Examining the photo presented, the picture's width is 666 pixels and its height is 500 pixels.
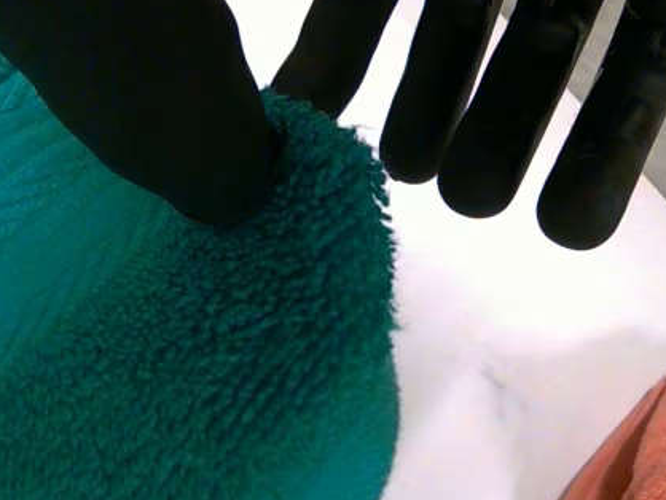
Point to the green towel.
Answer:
(123, 411)

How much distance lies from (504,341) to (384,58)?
24.3 centimetres

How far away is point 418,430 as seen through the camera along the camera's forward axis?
1.020 feet

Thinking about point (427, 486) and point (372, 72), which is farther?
point (372, 72)

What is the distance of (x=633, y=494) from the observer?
0.279 m

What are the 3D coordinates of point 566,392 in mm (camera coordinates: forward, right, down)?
(376, 143, 87)

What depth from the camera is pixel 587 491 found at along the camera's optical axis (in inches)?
12.59

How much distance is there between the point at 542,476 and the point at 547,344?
0.296ft

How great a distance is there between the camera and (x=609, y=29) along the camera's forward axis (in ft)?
1.972

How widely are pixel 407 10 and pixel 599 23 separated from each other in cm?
21.0

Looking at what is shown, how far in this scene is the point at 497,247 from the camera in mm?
423

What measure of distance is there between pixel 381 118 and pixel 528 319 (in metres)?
0.171

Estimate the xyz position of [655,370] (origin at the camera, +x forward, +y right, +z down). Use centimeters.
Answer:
(43.6, 23.2, 8.7)

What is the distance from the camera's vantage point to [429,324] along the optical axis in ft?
1.160

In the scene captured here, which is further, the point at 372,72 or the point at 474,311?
the point at 372,72

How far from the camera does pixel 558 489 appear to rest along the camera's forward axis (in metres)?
0.331

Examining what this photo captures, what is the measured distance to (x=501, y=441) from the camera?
33.0 cm
